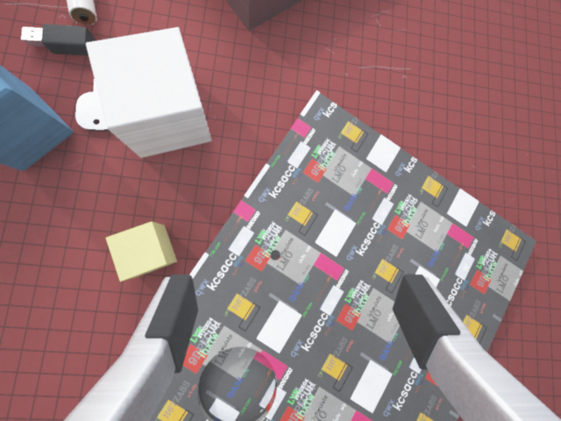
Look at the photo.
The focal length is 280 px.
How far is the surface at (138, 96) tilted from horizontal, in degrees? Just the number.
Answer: 0
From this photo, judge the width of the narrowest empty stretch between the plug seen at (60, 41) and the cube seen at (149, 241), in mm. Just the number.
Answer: 118
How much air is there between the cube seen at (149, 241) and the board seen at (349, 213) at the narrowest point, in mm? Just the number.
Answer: 12
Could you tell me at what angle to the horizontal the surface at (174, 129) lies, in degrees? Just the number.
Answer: 90
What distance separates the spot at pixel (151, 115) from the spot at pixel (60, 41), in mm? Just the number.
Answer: 94
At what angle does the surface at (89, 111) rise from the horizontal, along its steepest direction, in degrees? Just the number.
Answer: 0
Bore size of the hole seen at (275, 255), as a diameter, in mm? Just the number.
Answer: 6
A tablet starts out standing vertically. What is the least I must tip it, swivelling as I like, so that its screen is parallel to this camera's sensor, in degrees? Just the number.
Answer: 79
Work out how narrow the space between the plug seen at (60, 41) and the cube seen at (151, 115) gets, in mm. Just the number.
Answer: 30
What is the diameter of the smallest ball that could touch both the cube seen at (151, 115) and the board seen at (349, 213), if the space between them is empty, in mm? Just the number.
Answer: 38
